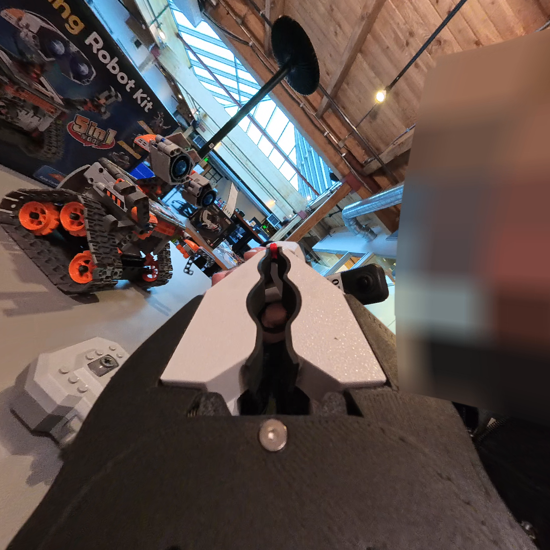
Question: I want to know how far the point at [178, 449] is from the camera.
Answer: 5 centimetres

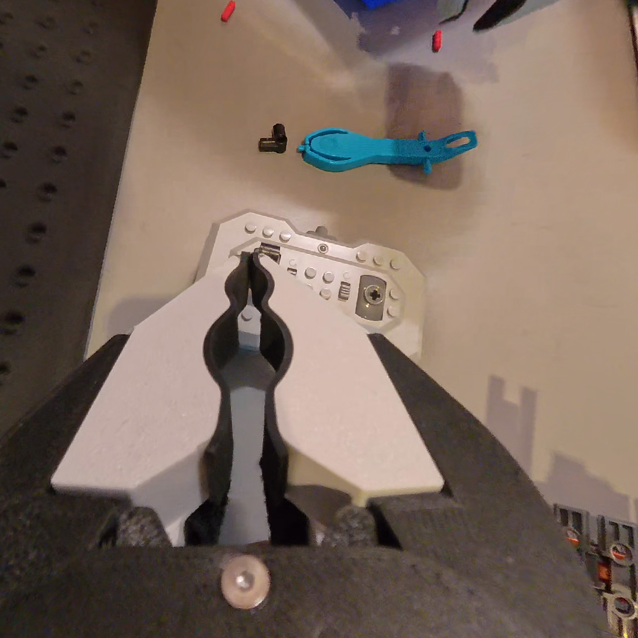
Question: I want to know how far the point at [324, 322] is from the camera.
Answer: 10 centimetres

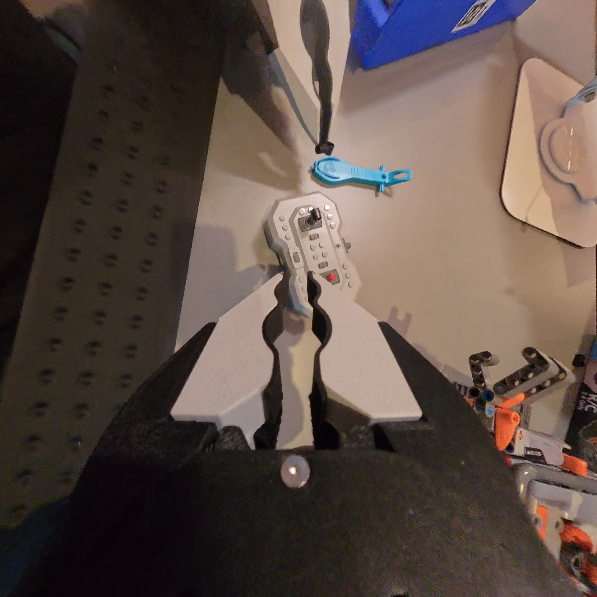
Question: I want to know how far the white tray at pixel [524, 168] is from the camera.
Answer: 31 centimetres

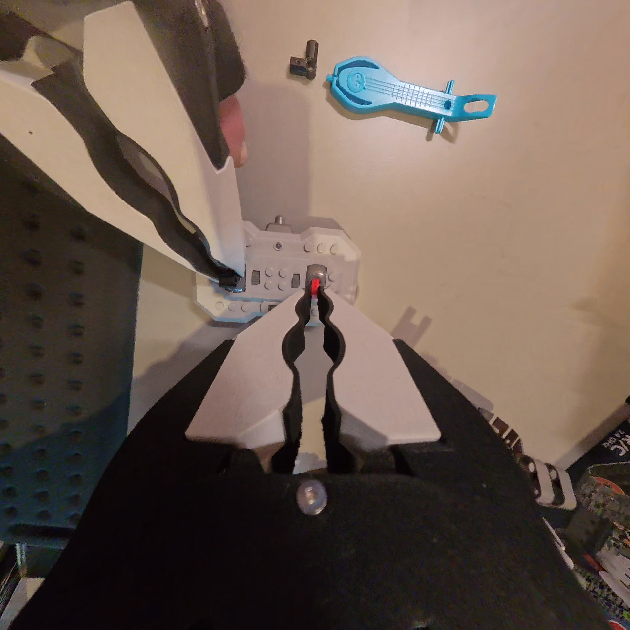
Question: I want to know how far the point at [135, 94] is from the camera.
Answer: 8 centimetres

